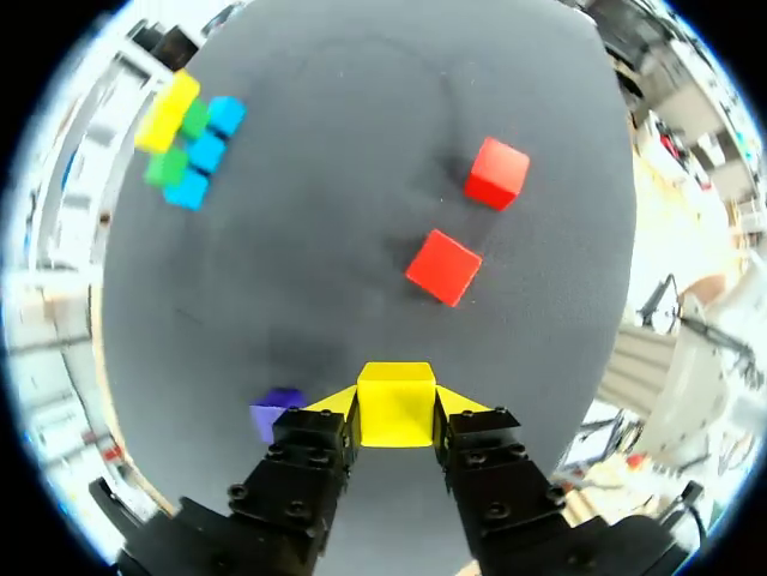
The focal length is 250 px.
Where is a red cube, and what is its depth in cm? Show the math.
Location: (444, 269)
Opposite edges: (418, 253), (469, 283)
Span in the image = sqrt((469 - 418)^2 + (283 - 253)^2) = 59 px
Physical span: about 3.0 cm
Distance from the camera = focal length * physical span / span in the image = 250 * 3.0 / 59 = 12.7 cm
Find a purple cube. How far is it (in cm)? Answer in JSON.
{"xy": [267, 408], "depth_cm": 13.9}
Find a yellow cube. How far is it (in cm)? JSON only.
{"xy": [396, 390], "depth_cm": 9.5}
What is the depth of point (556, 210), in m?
0.147
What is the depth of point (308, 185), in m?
0.162
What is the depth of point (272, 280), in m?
0.166
